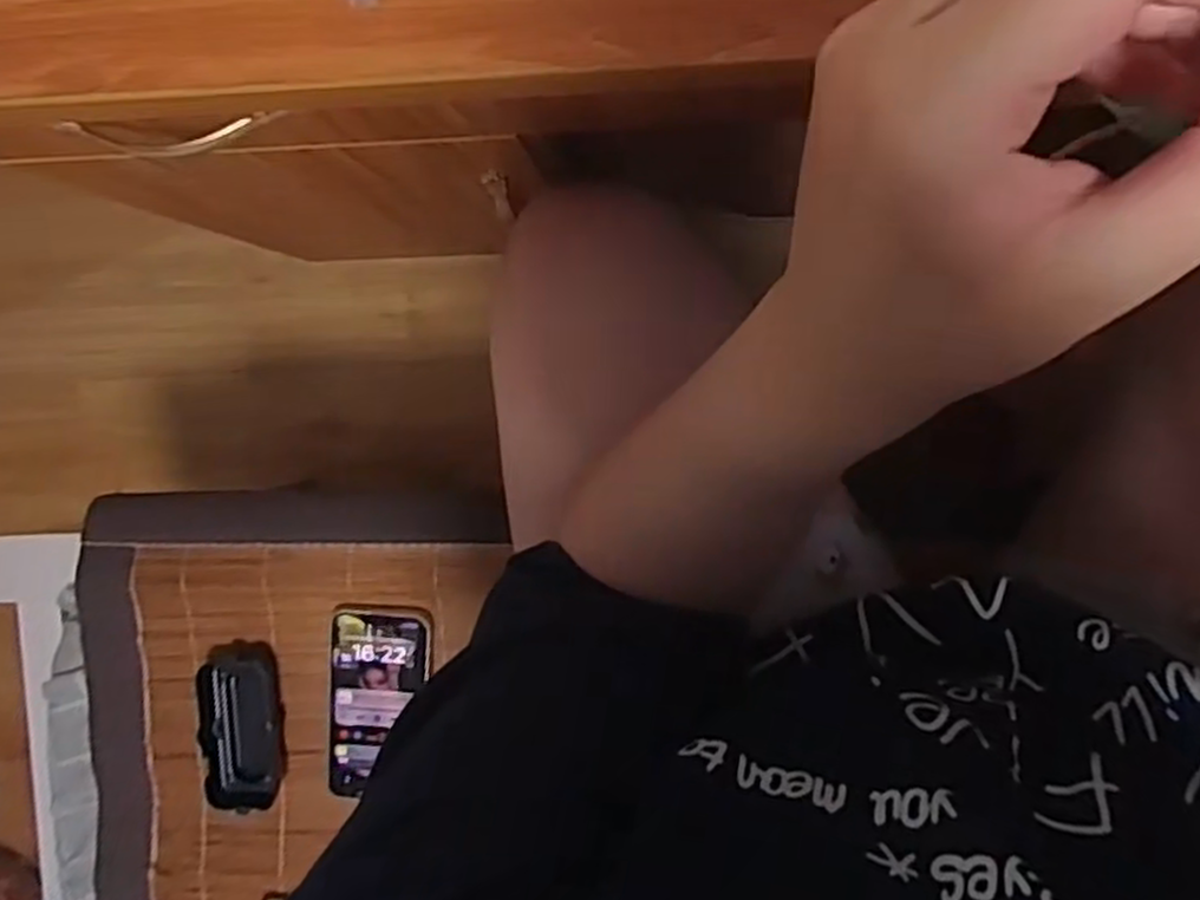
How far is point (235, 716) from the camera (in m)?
0.65
